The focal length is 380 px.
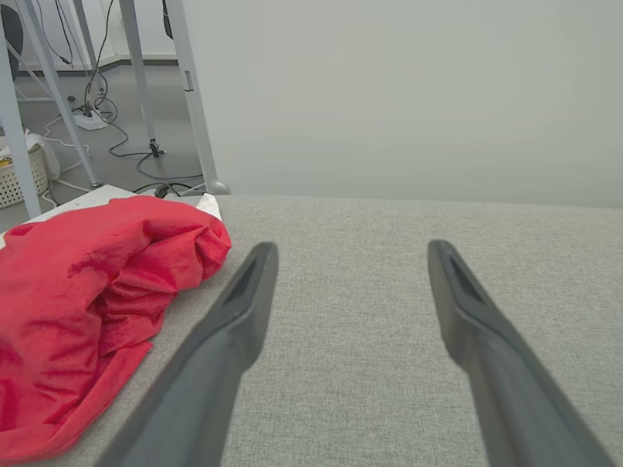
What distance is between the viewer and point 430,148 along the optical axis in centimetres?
59.2

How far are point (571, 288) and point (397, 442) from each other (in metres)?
0.196

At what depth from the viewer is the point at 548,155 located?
1.823 ft

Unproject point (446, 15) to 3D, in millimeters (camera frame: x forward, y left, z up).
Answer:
(482, -180, 292)

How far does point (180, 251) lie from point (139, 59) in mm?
1237

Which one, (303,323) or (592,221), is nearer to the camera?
(303,323)

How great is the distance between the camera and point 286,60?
22.20 inches

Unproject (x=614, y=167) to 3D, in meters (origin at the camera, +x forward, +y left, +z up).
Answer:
(0.543, -0.469, 0.103)

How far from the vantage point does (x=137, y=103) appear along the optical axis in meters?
1.899

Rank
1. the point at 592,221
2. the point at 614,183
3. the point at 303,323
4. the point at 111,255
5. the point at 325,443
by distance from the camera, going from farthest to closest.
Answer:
the point at 614,183
the point at 592,221
the point at 303,323
the point at 111,255
the point at 325,443

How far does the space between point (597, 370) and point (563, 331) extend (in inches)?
1.28

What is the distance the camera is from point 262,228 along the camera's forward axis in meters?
0.387

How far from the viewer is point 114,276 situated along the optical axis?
246 millimetres

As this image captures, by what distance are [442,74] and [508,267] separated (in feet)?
1.098

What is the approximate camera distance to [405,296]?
291 millimetres

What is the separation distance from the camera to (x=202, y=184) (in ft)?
3.769

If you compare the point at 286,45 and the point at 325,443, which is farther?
the point at 286,45

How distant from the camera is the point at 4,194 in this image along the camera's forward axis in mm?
1076

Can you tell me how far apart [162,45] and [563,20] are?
8.413 ft

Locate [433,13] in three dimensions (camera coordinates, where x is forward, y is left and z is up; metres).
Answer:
(0.484, -0.163, 0.294)

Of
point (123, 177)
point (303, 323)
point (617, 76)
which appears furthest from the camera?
point (123, 177)

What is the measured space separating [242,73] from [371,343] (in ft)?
1.601

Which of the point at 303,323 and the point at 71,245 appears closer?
the point at 71,245
